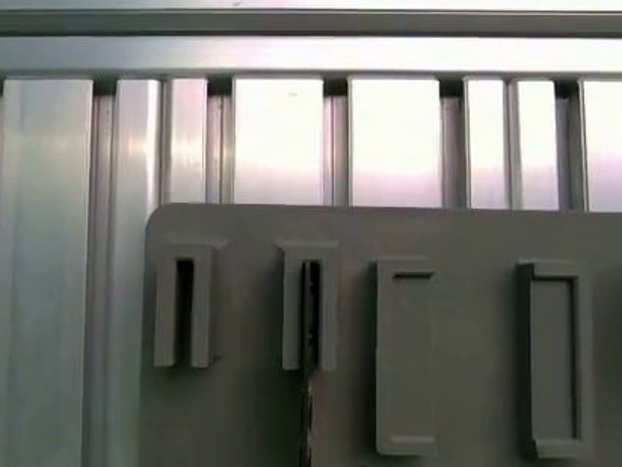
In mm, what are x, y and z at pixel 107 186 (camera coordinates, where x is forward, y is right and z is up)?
(195, -68, 16)

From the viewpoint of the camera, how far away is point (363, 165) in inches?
7.96

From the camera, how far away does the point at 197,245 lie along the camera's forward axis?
0.167m

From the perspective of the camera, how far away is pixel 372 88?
20.4 centimetres

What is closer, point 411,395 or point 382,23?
point 411,395

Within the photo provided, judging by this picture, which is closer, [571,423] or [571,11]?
[571,423]

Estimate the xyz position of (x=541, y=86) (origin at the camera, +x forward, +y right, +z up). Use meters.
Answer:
(0.210, 0.078, 0.050)

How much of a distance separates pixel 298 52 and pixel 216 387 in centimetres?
11.4

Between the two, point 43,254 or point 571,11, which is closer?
point 43,254

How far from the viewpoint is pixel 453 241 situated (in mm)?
197

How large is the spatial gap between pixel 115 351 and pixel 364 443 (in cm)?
8.5

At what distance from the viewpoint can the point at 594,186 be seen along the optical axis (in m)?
0.209

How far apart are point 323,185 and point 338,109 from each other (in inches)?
1.06

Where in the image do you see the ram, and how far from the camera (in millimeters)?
[310,351], 170 millimeters

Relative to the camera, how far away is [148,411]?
186mm

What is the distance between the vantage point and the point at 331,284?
17.1 cm

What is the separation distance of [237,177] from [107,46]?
63mm

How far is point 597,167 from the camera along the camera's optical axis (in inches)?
8.24
